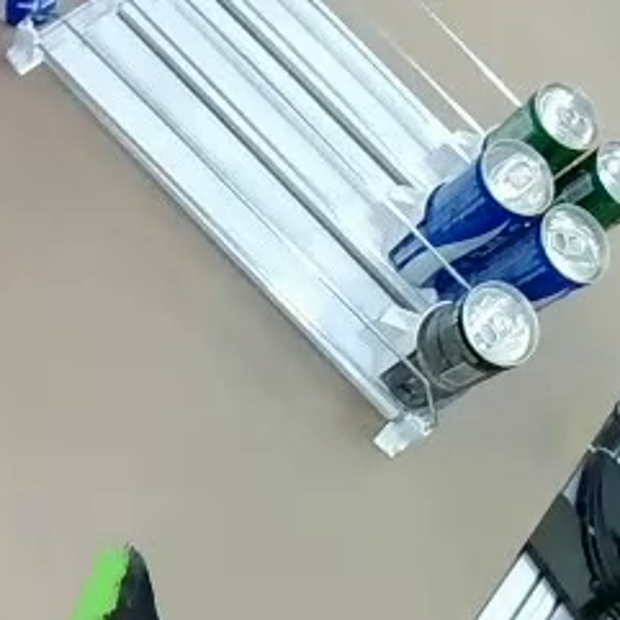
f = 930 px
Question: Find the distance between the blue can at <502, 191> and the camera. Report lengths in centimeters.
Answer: Estimated at 54.8 centimeters.

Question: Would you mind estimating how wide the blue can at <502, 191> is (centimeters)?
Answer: Something like 4.3 centimeters.

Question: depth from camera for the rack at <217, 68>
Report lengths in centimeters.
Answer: The depth is 65.9 centimeters.

